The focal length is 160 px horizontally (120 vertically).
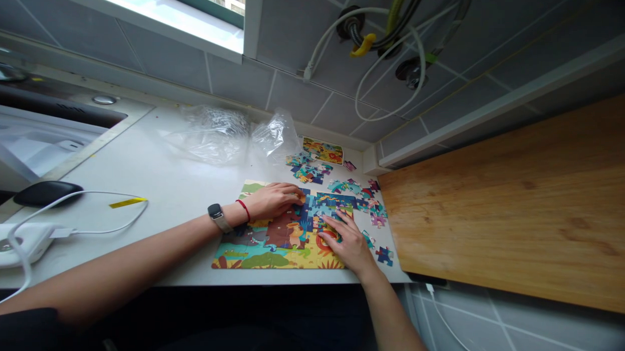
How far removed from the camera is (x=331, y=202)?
449 mm

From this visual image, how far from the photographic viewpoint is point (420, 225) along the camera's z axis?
1.356 ft

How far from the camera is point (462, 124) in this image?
1.111ft

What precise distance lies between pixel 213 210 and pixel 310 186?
0.814 feet

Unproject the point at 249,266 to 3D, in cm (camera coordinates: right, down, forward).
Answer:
(-12.1, 23.0, 30.9)

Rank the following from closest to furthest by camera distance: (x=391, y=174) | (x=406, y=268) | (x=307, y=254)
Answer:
(x=307, y=254) < (x=406, y=268) < (x=391, y=174)

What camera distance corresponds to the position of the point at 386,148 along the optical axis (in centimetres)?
53.9

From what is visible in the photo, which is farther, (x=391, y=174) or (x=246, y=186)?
(x=391, y=174)

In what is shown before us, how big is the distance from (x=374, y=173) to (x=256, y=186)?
1.307 feet

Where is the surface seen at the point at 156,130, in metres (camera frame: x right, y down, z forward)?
(-0.372, -0.143, 0.352)

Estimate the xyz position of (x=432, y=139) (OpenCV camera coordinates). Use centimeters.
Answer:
(30.2, -12.0, 39.5)

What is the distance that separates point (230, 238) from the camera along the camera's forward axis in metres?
0.32

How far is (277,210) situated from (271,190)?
5.9cm

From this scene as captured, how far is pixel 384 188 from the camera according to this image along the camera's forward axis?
1.789ft

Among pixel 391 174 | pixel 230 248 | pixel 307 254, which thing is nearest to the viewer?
pixel 230 248

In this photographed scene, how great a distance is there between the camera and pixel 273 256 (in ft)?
1.09

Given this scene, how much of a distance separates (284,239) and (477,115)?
0.53 meters

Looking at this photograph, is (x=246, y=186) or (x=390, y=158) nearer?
(x=246, y=186)

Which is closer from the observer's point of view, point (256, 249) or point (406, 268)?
point (256, 249)

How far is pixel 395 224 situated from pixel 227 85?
2.235ft

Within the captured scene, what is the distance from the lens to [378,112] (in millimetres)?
446

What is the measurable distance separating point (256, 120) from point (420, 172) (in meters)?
0.52

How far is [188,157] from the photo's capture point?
1.165 feet
